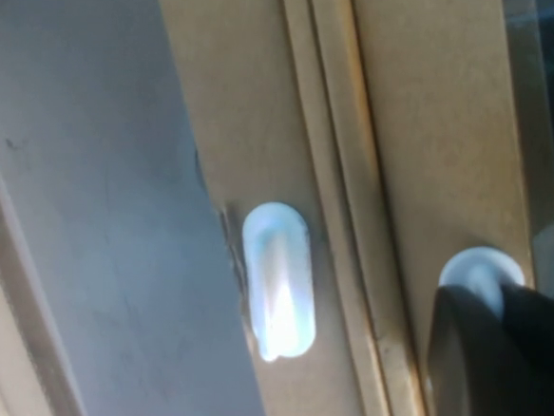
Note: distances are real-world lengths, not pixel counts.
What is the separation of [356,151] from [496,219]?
0.030m

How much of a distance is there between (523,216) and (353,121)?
3.7cm

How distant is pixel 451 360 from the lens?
0.349 ft

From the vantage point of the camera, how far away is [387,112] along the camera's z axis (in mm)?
114

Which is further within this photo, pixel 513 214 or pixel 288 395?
pixel 288 395

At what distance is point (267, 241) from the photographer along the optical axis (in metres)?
0.128

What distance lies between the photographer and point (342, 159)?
0.120 m

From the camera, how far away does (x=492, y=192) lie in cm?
11.2

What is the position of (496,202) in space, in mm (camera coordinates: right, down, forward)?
(42, -1, 112)

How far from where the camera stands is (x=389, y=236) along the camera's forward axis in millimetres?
123

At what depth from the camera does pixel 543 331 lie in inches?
3.59

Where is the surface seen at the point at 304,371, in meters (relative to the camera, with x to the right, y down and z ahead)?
(0.007, 0.040, 0.141)

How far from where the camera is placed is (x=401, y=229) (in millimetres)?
121

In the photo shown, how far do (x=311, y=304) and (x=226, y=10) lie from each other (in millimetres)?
67

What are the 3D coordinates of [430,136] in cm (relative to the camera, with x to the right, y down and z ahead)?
(3.0, -1.4, 11.3)

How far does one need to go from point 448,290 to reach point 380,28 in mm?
52

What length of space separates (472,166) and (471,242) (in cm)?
1.5

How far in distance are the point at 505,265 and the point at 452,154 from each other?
24 mm

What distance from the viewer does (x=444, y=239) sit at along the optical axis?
0.118 m

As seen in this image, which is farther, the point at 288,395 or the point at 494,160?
the point at 288,395
